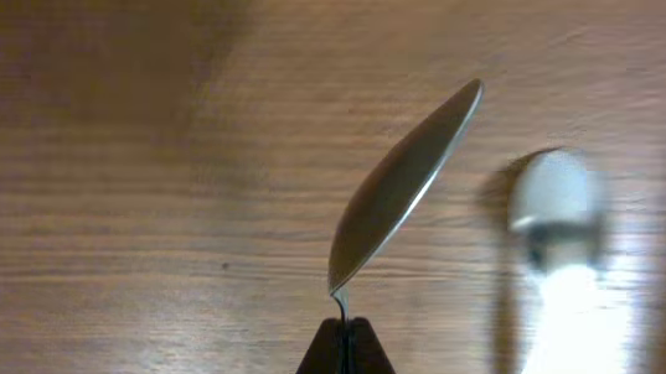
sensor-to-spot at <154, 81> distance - 12.1 cm
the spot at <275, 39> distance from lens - 11.6 cm
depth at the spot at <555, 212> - 11.9 cm
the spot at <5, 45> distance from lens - 12.1 cm
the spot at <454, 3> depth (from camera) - 11.0 cm
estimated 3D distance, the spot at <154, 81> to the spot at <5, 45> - 4.4 cm
